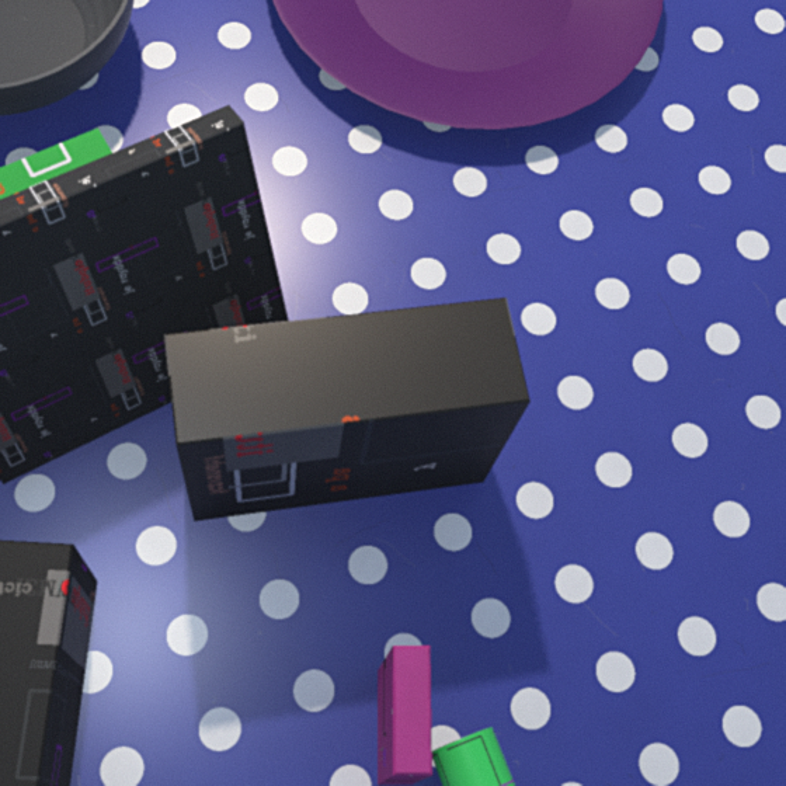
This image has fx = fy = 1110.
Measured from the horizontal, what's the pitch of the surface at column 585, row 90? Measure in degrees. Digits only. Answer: 17
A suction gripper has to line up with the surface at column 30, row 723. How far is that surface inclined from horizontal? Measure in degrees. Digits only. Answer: 0
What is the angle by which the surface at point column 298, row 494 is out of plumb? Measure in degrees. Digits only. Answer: 0
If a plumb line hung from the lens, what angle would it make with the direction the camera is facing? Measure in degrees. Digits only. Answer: 23
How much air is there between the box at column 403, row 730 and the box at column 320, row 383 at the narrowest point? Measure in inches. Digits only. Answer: 2.8
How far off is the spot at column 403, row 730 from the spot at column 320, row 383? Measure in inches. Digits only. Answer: 4.9
